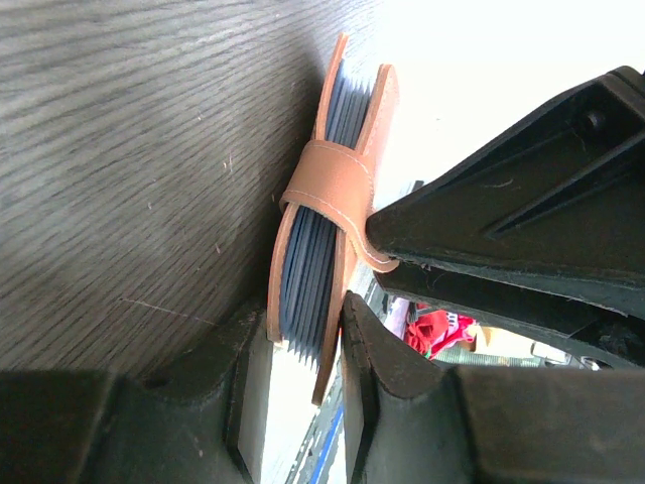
point (262, 253) distance from lens: 15 centimeters
point (191, 112) distance from viewpoint: 9 centimeters
distance point (248, 456) to point (262, 253): 7 centimeters
point (130, 325) vs point (42, 113) nearer: point (42, 113)
estimated depth of point (535, 298): 15 centimeters
